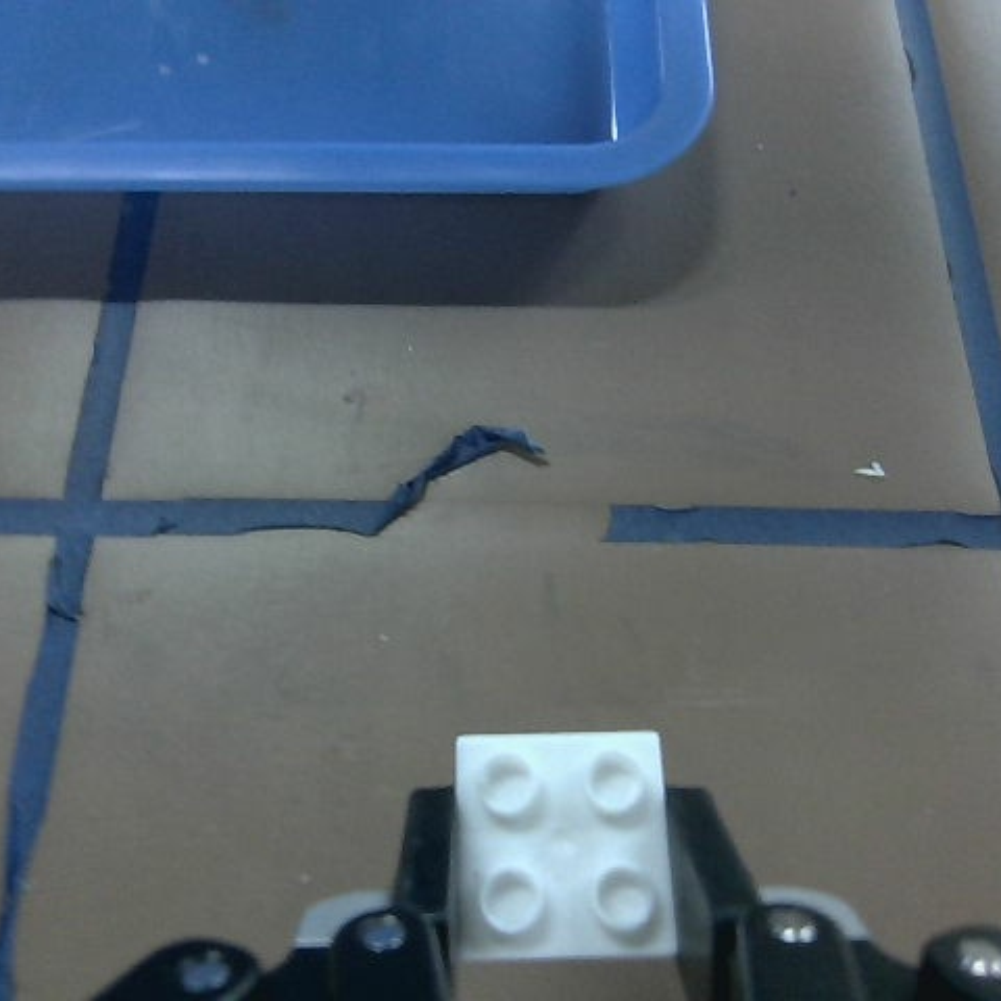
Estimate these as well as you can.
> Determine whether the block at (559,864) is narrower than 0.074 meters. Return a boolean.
True
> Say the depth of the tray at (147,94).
0.302 meters from the camera.
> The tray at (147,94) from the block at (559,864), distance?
Close to 0.268 meters.
